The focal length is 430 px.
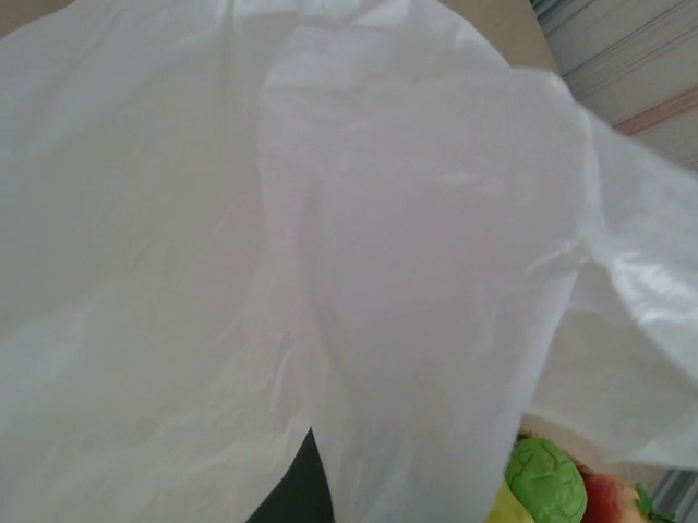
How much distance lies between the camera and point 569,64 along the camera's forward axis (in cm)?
66.5

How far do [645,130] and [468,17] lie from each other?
0.312 m

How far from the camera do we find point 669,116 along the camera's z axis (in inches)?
23.00

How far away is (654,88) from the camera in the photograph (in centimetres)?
58.8

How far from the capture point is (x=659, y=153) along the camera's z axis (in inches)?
23.81

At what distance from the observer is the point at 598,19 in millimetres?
617

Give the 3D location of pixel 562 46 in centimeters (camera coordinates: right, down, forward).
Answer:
(34.4, -33.6, 66.5)

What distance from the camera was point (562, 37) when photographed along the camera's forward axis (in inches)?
26.05

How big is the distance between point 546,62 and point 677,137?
0.207 metres

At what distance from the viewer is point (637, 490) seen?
33.2 centimetres

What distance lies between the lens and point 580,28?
2.094 feet

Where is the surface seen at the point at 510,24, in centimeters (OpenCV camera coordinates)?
(23.2, -32.6, 58.6)

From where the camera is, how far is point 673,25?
0.555m

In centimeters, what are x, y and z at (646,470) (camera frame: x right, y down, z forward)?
(36.8, 25.8, 51.3)
